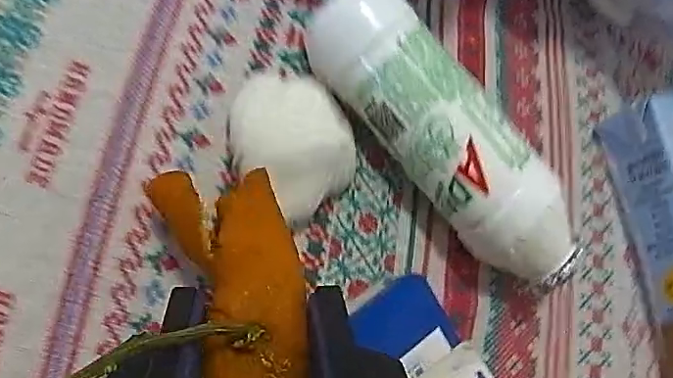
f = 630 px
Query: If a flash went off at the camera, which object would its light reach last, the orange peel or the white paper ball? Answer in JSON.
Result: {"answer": "the white paper ball"}
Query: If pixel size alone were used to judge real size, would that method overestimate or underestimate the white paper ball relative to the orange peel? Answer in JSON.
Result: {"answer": "underestimate"}
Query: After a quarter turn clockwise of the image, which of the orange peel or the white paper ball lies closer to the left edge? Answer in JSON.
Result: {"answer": "the orange peel"}
